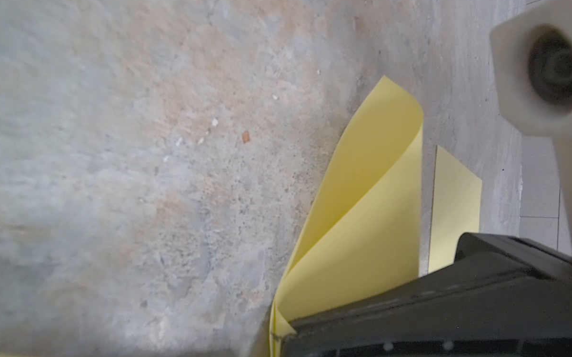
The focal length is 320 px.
Input: Are the camera and the spot at pixel <506, 74> separated by more than 0.042 m? Reply YES or NO.
Output: YES
Input: How far is the spot at pixel <462, 4> away from the spot at pixel <255, 108>? Measure in m.
Output: ~0.234 m
Input: Depth to the spot at pixel <481, 156>, please. Measure in m.
Output: ~0.311 m
Input: The spot at pixel <87, 263> or the spot at pixel <392, 74>, which one's closer?
Output: the spot at pixel <87, 263>
Input: Given the spot at pixel <255, 108> and the spot at pixel <462, 4>, return the one farther from the camera.
Output: the spot at pixel <462, 4>
Input: From the camera, how far is the spot at pixel <70, 116>? Measure in m.
Output: ~0.056 m
